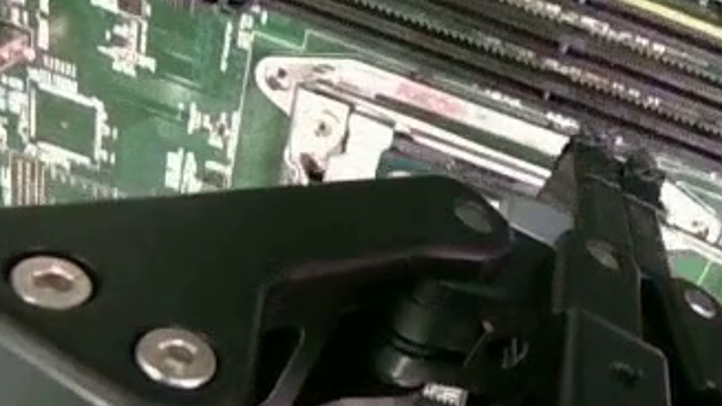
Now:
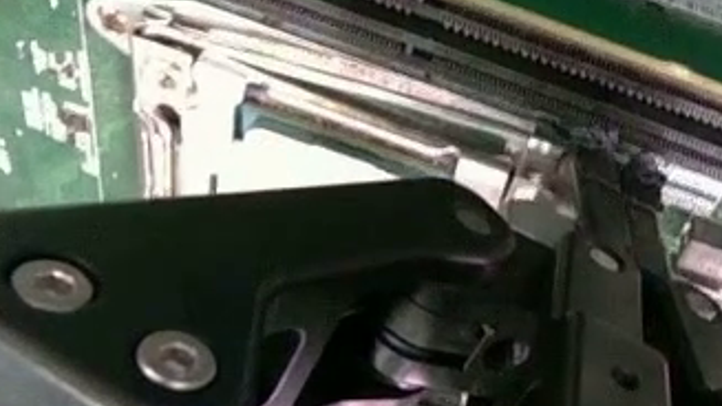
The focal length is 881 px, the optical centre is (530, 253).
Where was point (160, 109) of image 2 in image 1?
[303, 159]
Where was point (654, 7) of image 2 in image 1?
out of view
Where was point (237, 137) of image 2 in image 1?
hidden
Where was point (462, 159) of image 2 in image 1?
hidden
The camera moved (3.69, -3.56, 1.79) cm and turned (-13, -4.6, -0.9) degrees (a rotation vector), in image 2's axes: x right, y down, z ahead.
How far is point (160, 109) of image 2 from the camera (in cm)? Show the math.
Same point in image 1: (303, 159)
Lens distortion: small
Corrected for the turn = (303, 159) rotated by (13, 4.6, 0.9) degrees = (371, -52)
Parallax in x = 371 - 160 = 211 px
Pixels from centre = 371 - 530 = -159 px
Depth = (focal length · move right - pixels from centre · move ahead) / parallax = (881 · 3.69 - (-159) · 1.79) / 211 = (3250.89 - (-284.61)) / 211 = 3535.5 / 211 = 16.8 cm
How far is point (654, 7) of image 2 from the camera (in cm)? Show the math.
Same point in image 1: out of view, so can't triangulate
Estimated depth ≈ 10.9 cm
